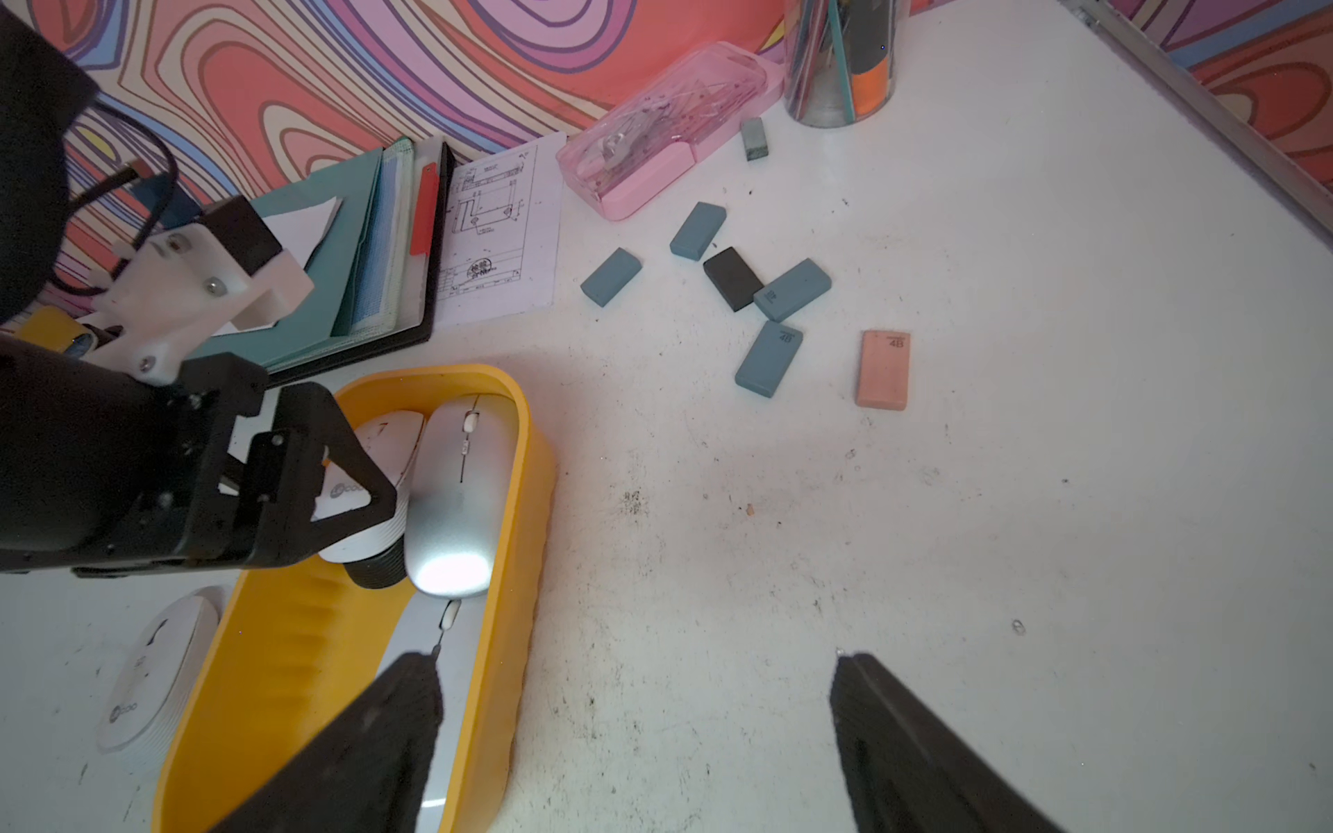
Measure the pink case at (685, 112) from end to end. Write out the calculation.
True size ≈ 20.4 cm
Endpoints: (579, 194), (759, 57)
Size in pixels = √((759 - 579)² + (194 - 57)²) = 226 px
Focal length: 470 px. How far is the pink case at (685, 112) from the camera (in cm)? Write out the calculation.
Distance from the camera = focal length × true size / size in pixels = 470 × 20.4 / 226 = 42.4 cm
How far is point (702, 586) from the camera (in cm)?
26.2
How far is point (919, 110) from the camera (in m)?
0.38
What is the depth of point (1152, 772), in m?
0.19
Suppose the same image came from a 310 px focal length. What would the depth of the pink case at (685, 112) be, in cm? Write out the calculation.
Distance from the camera = focal length × true size / size in pixels = 310 × 20.4 / 226 = 28.0 cm
